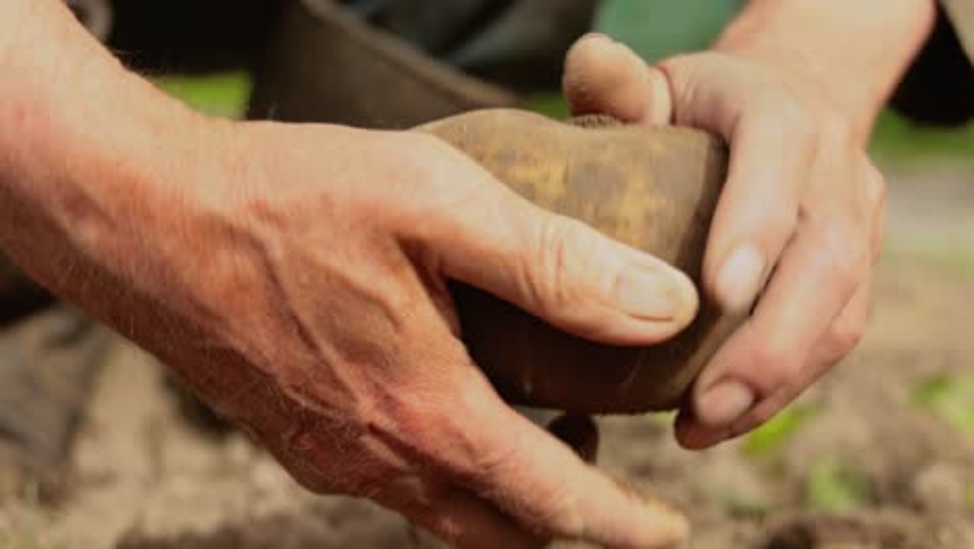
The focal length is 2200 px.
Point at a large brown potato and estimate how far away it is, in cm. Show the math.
Location: (625, 211)
Opposite edges: (592, 119), (600, 410)
Apparent size = √((600 − 592)² + (410 − 119)²) = 291 px
Actual size ≈ 7.3 cm
Distance = focal length × actual size ÷ apparent size = 2200 × 7.3 ÷ 291 = 55.2 cm
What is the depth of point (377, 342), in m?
0.535
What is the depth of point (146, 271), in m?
0.545
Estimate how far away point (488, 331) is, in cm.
55.0
